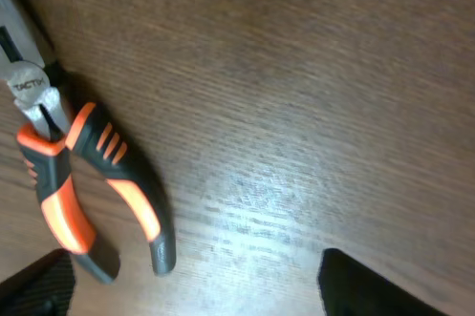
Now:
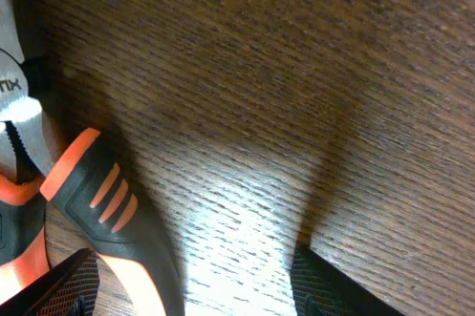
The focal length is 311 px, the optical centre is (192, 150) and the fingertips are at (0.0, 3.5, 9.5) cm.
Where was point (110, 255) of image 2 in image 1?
[113, 178]
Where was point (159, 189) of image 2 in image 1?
[142, 138]
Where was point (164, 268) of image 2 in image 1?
[152, 187]
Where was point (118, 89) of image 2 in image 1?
[102, 75]
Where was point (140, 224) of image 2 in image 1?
[130, 158]
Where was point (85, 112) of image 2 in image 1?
[85, 92]
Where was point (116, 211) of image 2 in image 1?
[113, 150]
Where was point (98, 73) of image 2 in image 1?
[89, 67]
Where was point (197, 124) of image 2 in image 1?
[156, 90]
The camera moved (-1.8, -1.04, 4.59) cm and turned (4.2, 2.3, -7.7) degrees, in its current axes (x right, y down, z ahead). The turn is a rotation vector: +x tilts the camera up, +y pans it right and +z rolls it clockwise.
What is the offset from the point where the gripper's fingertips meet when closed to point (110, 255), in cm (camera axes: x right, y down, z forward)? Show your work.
Match in image 1: (113, 178)
Lens distortion: small
Without the rotation = (113, 178) rotated by (-4.2, -2.3, 7.7) degrees = (94, 190)
Parallax in y = 190 - 255 = -65 px
Pixels from centre = 190 - 150 = 40 px
Depth = (focal length * move down - pixels from centre * move ahead) / parallax = (311 * (-1.04) - 40 * 4.59) / (-65) = (-323.44 - 183.6) / (-65) = -507.04 / (-65) = 7.8 cm
Right of the camera = (x - centre x) * depth / focal length = (110 - 192) * 7.8 / 311 = -2.1 cm
Down from the camera = (y - centre y) * depth / focal length = (255 - 150) * 7.8 / 311 = 2.6 cm
From the fingertips = (right, down, depth) - fingertips = (-2.1, 2.6, 7.8) - (0.0, 3.5, 9.5) = (-2.1, -0.9, -1.7) cm
Between the fingers? maybe
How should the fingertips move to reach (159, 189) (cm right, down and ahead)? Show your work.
Match in image 1: (142, 138)
Lens distortion: small
Without the rotation = (142, 138) rotated by (-4.2, -2.3, 7.7) degrees = (130, 153)
Parallax in y = 153 - 189 = -36 px
Pixels from centre = 153 - 150 = 3 px
Depth = (focal length * move down - pixels from centre * move ahead) / parallax = (311 * (-1.04) - 3 * 4.59) / (-36) = (-323.44 - 13.77) / (-36) = -337.21 / (-36) = 9.4 cm
Right of the camera = (x - centre x) * depth / focal length = (159 - 192) * 9.4 / 311 = -1.0 cm
Down from the camera = (y - centre y) * depth / focal length = (189 - 150) * 9.4 / 311 = 1.2 cm
From the fingertips = (right, down, depth) - fingertips = (-1.0, 1.2, 9.4) - (0.0, 3.5, 9.5) = (-1.0, -2.3, -0.1) cm
Between the fingers? no
